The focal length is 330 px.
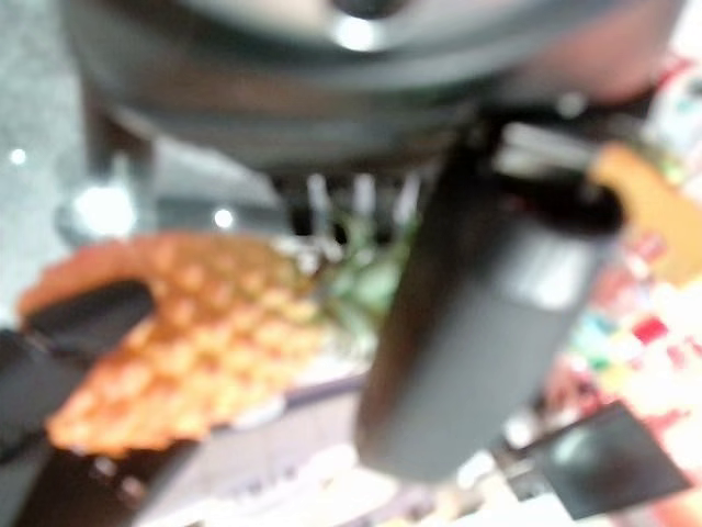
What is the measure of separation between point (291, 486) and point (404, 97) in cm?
145.8

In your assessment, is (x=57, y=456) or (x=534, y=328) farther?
(x=57, y=456)

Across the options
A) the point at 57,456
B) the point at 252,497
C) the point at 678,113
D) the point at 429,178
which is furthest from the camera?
the point at 252,497

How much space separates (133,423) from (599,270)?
0.160m

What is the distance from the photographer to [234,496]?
1168 mm

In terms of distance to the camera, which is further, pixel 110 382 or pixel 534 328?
pixel 110 382

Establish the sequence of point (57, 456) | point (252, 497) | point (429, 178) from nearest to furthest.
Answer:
point (429, 178)
point (57, 456)
point (252, 497)

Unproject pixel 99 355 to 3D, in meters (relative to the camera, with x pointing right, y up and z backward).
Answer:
(-0.093, -0.028, -0.117)

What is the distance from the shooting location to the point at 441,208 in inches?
3.05

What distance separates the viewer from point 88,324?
0.109 m

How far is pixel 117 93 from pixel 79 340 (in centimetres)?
8.3

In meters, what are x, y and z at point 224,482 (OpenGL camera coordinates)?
(-0.507, -0.737, -1.193)

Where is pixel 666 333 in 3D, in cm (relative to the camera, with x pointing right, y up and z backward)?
(23.6, -4.5, -26.2)

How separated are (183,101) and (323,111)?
29mm

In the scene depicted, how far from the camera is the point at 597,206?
6.8 centimetres

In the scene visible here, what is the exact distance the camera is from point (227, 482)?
1.196 meters

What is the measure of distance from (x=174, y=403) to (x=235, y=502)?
4.301 feet

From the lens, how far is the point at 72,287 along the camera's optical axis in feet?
0.451

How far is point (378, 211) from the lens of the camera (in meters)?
0.160

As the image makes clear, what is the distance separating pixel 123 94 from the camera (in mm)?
69

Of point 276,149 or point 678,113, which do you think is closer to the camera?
point 276,149

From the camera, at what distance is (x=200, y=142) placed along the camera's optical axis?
8.1 cm

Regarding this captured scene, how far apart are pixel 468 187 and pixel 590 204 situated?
0.080 feet
